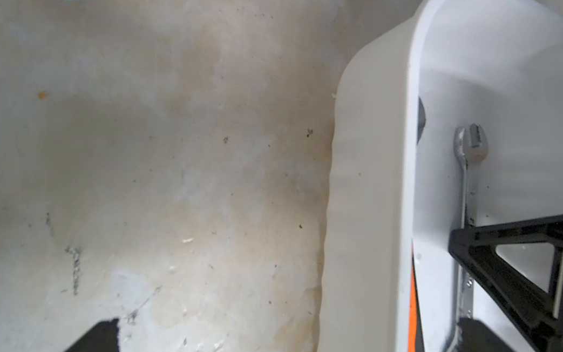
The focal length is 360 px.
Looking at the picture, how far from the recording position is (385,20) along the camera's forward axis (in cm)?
20.0

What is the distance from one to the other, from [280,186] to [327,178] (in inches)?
1.04

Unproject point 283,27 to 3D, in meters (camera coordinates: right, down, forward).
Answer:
(0.001, -0.069, 0.171)

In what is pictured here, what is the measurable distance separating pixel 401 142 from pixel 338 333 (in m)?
0.08

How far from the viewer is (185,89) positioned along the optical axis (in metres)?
0.15

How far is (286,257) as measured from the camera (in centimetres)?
17.6

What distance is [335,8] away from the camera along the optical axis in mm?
185

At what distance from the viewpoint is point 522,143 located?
21.3 cm

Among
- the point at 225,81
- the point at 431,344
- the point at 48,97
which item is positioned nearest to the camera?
the point at 48,97

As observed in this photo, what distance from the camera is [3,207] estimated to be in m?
0.13

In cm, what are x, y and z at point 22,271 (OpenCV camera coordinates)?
(-8.8, 2.9, 13.2)

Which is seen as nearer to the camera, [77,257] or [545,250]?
[77,257]

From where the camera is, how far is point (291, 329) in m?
0.18

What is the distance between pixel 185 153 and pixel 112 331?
78mm

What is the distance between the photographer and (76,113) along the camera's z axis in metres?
0.14

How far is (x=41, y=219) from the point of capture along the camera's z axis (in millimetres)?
134

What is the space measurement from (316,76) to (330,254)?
83mm

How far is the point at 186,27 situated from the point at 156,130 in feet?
0.14

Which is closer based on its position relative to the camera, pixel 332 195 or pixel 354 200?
pixel 354 200

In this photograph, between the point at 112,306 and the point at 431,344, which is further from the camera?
the point at 431,344

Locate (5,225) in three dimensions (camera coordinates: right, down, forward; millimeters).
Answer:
(-93, 15, 129)

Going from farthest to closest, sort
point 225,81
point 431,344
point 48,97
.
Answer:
point 431,344 > point 225,81 > point 48,97

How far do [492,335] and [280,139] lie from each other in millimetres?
109
